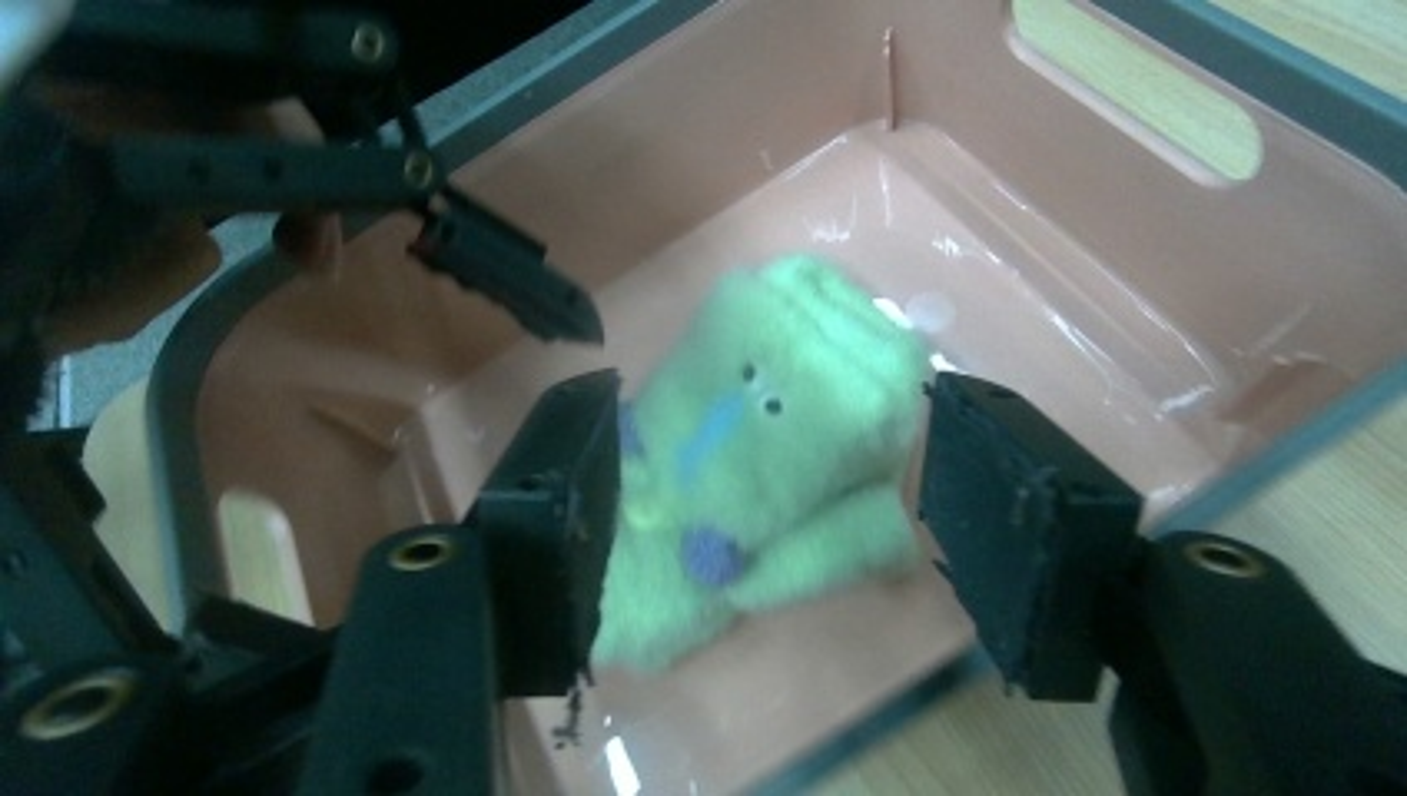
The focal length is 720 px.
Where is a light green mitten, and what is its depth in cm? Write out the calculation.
Location: (768, 422)
Edges: (756, 609), (768, 268)
Apparent size = √((768 - 756)² + (609 - 268)²) = 341 px
Actual size ≈ 9.1 cm
Distance = focal length × actual size / apparent size = 720 × 9.1 / 341 = 19.2 cm
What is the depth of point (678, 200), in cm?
26.5
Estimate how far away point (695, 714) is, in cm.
20.2
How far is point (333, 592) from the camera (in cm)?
21.4
